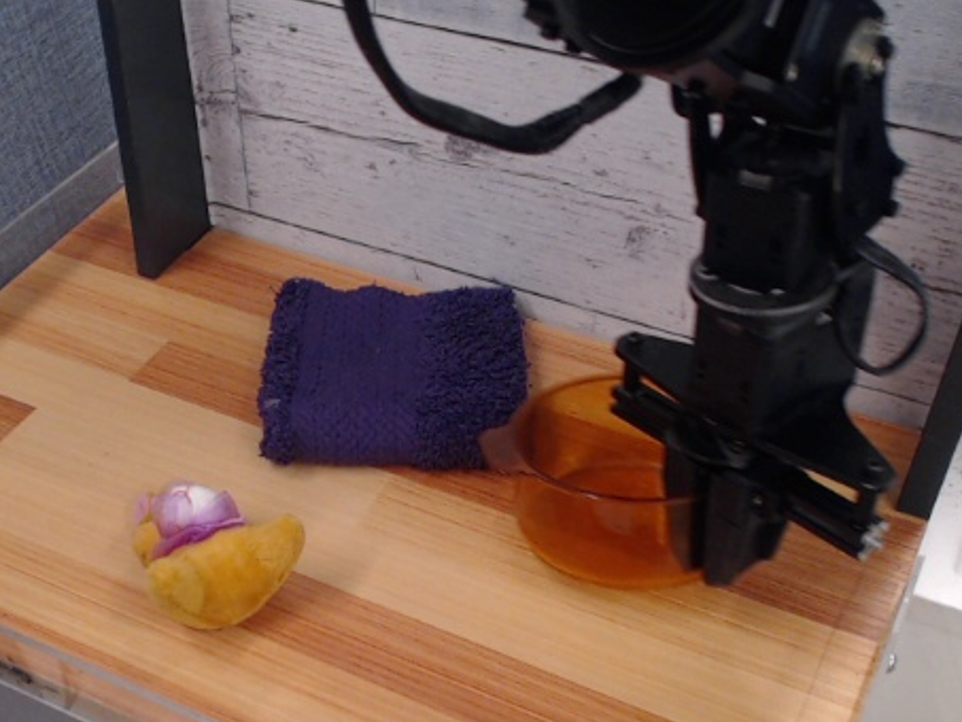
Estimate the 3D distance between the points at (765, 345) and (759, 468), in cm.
4.6
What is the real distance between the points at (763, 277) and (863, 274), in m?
0.040
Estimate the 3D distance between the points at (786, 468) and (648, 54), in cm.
16.7
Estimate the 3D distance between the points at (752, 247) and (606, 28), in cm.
10.8
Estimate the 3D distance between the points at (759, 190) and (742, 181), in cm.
0.5
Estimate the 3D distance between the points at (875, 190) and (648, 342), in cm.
9.4
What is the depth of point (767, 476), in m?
0.387
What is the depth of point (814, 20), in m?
0.284
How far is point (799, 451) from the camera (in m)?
0.373
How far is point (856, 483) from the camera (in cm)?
36.2
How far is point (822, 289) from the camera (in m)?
0.354
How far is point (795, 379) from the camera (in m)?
0.376
